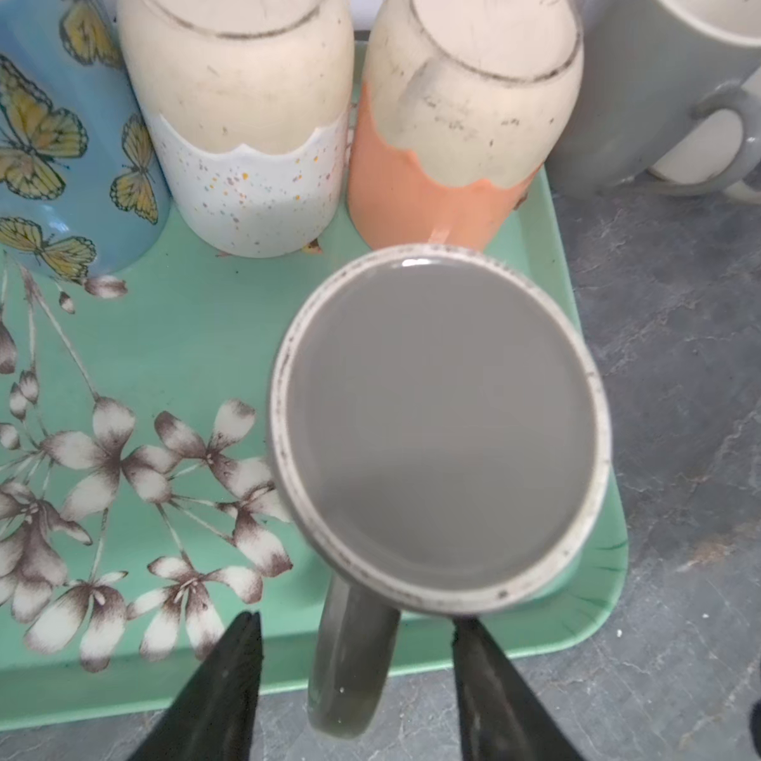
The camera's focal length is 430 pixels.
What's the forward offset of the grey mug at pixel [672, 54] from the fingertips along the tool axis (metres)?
about 0.150m
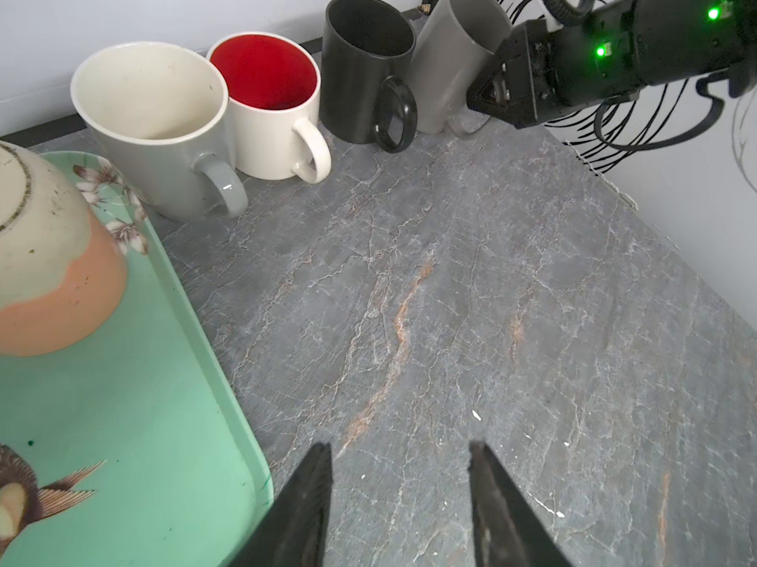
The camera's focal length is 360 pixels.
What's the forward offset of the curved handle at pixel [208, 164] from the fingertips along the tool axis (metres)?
about 0.154m
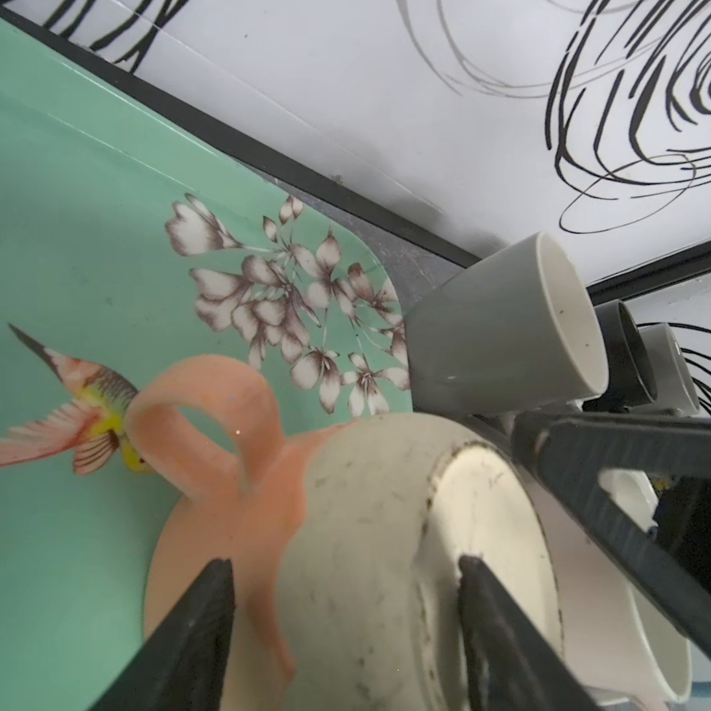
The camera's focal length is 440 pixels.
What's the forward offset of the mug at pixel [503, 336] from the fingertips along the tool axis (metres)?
about 0.119m
